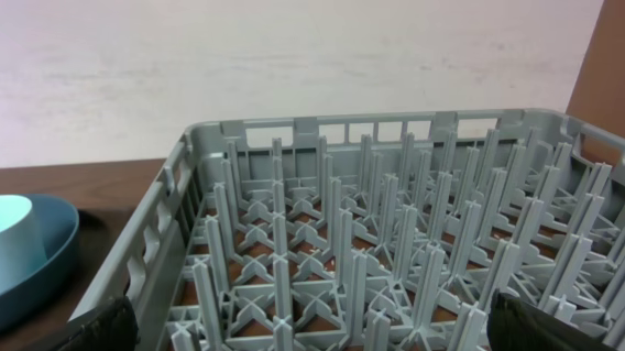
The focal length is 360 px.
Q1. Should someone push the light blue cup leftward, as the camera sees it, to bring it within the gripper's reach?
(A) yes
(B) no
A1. B

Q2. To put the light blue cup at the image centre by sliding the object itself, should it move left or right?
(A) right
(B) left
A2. A

